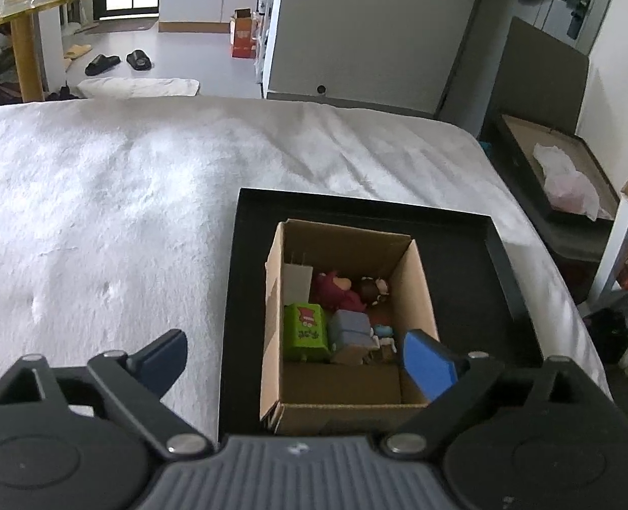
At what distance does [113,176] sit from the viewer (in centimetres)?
51.1

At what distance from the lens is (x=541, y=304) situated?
0.481 metres

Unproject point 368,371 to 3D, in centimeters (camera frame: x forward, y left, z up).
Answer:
(35.6, -5.5, -11.5)

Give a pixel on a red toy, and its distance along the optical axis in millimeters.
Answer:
[334,289], 388 millimeters

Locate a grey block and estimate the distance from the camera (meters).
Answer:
[352, 325], 0.353 meters

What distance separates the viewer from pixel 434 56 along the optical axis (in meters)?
1.507

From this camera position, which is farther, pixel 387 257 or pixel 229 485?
pixel 387 257

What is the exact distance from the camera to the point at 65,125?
577mm

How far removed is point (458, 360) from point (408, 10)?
1665mm

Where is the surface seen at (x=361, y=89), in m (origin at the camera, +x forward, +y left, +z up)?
(1.617, -0.228, 0.769)

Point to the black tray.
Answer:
[246, 287]

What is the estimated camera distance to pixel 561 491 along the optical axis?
41 mm

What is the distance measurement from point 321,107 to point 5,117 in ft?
2.302

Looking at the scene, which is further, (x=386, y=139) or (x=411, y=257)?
(x=386, y=139)

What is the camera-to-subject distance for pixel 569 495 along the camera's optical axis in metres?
0.040

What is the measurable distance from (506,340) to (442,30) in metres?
1.515

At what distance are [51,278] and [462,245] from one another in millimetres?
556

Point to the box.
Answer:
(422, 292)

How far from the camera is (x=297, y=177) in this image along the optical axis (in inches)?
22.52

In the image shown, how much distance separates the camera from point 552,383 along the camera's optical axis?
0.076 m

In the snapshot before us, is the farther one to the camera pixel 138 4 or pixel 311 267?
pixel 138 4

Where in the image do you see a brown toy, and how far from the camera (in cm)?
(374, 289), 40.2 cm

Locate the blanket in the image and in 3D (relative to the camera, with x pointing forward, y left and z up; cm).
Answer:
(74,211), at (44.0, 32.9, 5.8)
